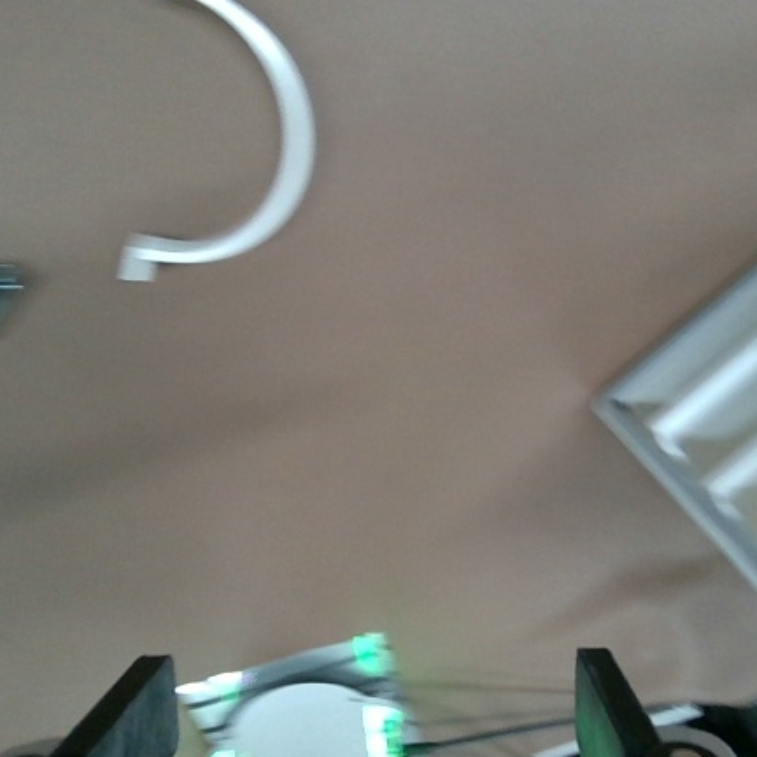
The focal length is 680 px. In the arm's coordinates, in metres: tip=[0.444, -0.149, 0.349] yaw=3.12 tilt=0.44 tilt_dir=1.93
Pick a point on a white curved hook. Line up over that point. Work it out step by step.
White curved hook: pixel (146, 249)
Spot straight below the gripper: (316, 263)
Error right in the picture ~ -0.106 m
Error up in the picture ~ 0.022 m
Picture right, in the arm's axes = (cos(yaw), sin(yaw)) = (cos(3.12), sin(3.12)) = (-1.000, 0.022)
Picture up, in the arm's axes = (-sin(yaw), cos(yaw)) = (-0.022, -1.000)
Move = error right * picture right + error up * picture up = -0.106 * (-1.000, 0.022) + 0.022 * (-0.022, -1.000) = (0.106, -0.024) m
Goal = tip + move = (0.444, -0.149) + (0.106, -0.024) = (0.550, -0.173) m
Length of the move = sqrt(0.106**2 + (-0.024)**2) = 0.109 m
Lined up already (within 0.02 m)? 0.109 >= 0.02, so no
